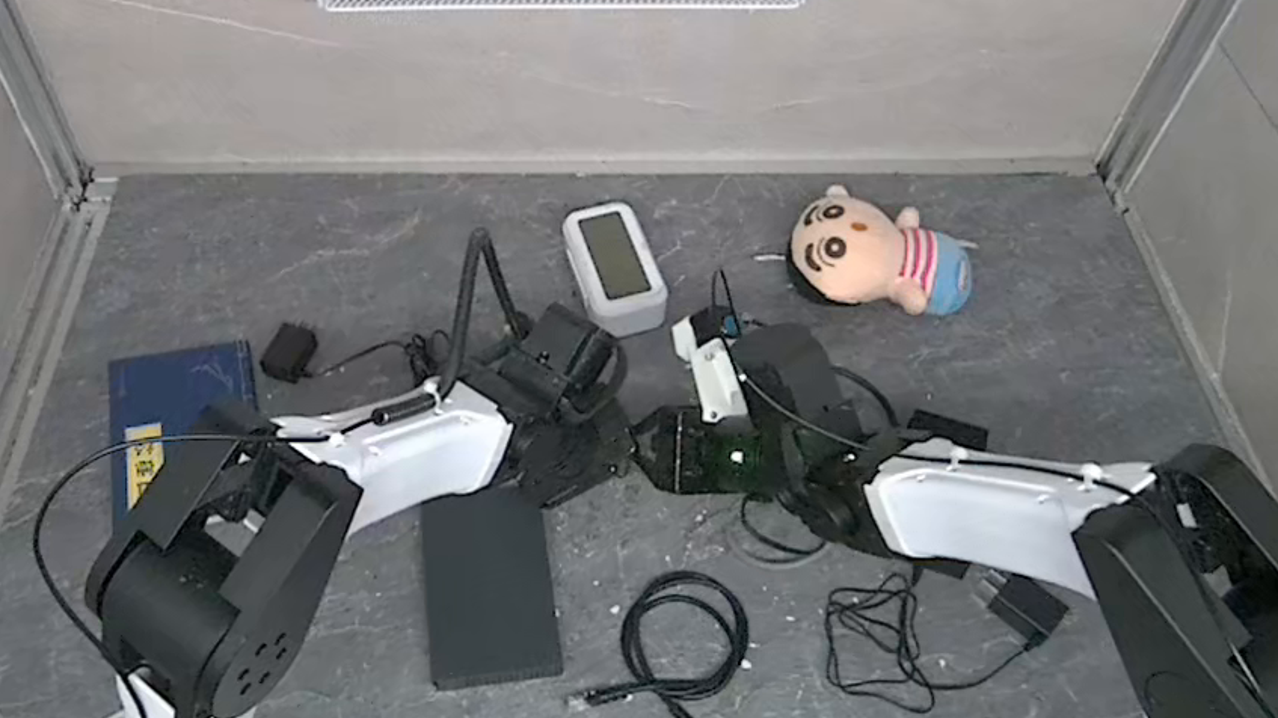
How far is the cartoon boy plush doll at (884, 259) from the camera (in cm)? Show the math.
Edges: (791, 228), (976, 290)
Physical size ~ 18.2 cm
Size in pixels = sqrt((976 - 791)**2 + (290 - 228)**2) = 195 px
Focal length ~ 1100 px
Distance = focal length * physical size / size in pixels = 1100 * 18.2 / 195 = 102.7 cm
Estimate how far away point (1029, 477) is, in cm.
59.3
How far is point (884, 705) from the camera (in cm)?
85.9
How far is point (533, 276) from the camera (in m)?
1.143
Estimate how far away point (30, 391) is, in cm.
107.1
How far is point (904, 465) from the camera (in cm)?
67.8
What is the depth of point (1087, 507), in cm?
53.6
